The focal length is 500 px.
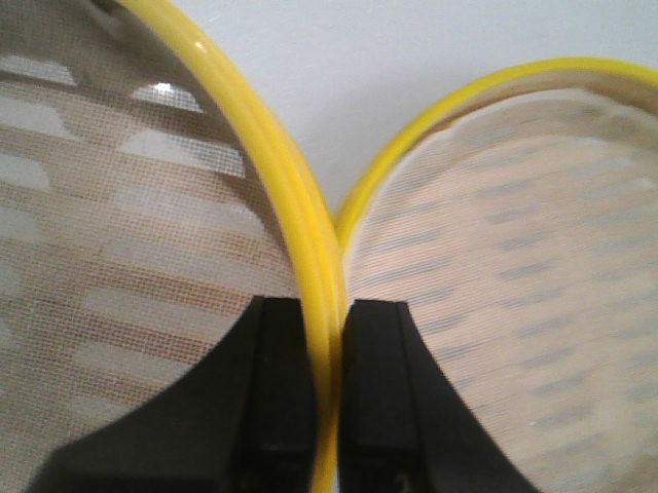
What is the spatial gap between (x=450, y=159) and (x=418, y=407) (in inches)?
6.96

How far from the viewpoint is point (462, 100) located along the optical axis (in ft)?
0.709

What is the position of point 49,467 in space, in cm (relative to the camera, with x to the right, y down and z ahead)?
(-3.3, 2.9, 6.0)

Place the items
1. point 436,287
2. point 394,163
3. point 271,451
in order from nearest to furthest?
point 271,451, point 394,163, point 436,287

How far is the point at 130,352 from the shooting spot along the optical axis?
16.0 cm

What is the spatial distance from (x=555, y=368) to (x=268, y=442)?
20.8 cm

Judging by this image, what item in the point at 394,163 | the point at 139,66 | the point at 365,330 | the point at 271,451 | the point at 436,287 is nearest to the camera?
the point at 271,451

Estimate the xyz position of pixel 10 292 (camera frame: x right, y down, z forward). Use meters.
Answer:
(-0.104, 0.022, 0.166)

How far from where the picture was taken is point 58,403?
0.529 ft

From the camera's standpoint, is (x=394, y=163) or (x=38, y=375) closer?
(x=38, y=375)

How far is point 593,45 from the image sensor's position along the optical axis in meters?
0.296

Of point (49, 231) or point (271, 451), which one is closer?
point (271, 451)

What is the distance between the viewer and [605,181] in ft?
0.828

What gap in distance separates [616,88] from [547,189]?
0.054m

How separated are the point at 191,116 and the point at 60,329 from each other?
0.081m

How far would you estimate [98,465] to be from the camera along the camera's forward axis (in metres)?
0.061

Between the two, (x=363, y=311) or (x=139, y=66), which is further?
(x=139, y=66)

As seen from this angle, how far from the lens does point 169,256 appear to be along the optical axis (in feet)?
0.524

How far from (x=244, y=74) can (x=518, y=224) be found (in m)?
0.161

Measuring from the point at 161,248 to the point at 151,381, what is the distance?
4.1cm

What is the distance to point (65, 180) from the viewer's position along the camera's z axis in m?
0.166

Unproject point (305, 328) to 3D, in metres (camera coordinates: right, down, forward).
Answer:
(-0.005, 0.021, 0.099)

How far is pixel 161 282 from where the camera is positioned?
160 millimetres
